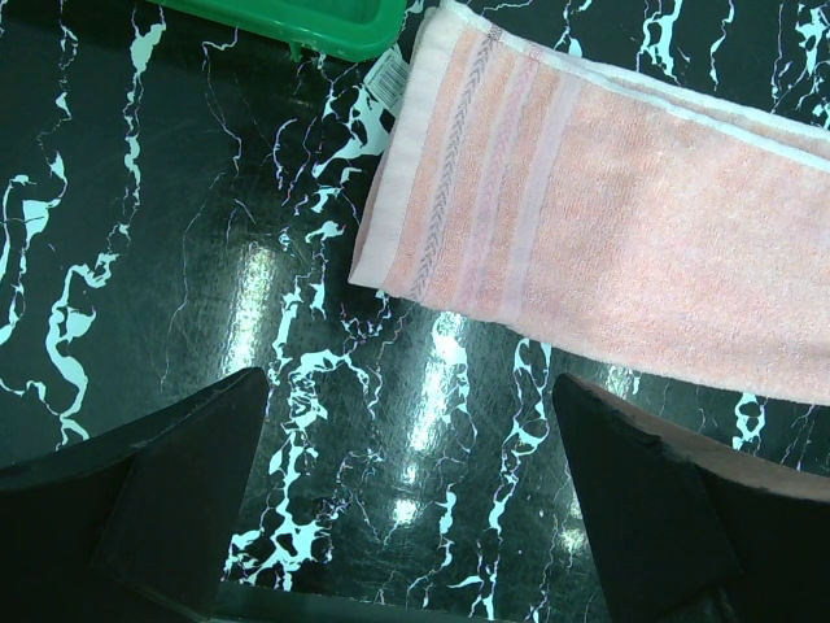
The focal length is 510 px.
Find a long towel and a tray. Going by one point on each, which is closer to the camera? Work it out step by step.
Long towel: pixel (610, 247), depth ≈ 30.7 cm
Tray: pixel (324, 20), depth ≈ 22.2 cm
Compare the depths: 22.2 < 30.7
Closer: tray
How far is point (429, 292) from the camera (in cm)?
28.7
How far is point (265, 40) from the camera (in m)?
0.278
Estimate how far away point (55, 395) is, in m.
0.288
